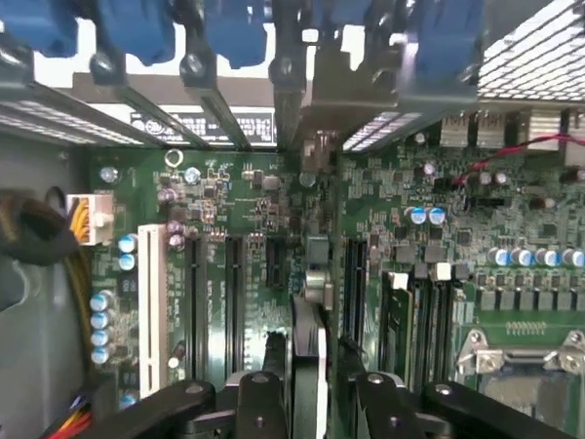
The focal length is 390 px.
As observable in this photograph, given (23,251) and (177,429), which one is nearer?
(177,429)

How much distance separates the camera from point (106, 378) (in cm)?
19.1

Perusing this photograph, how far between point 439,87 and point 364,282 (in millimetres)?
124

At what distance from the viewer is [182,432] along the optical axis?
0.089 metres

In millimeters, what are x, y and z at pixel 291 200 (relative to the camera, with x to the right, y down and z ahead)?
(-1, -10, 198)

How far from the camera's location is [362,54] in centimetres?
8.7

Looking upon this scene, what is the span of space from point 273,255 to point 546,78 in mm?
135

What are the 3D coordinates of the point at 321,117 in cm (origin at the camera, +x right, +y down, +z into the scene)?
(0.8, -2.9, 11.1)

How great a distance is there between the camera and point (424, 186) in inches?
7.82

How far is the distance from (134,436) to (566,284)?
221 millimetres

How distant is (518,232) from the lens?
0.661ft

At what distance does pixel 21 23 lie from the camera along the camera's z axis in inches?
2.93

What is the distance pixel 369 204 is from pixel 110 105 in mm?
130

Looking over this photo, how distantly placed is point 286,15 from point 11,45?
0.196 ft

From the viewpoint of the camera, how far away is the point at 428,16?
7.4 cm

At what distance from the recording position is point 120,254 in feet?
0.640

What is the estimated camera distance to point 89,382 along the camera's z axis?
19.0 centimetres

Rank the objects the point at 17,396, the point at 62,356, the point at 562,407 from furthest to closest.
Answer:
the point at 562,407 > the point at 62,356 > the point at 17,396

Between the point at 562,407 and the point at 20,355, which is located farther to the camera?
the point at 562,407

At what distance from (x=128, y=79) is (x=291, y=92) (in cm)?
3.8

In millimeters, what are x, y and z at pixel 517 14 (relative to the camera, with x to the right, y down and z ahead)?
(51, -46, 87)

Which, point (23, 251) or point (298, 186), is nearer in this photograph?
point (23, 251)

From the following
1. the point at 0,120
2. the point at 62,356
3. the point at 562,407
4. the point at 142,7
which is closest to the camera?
the point at 142,7
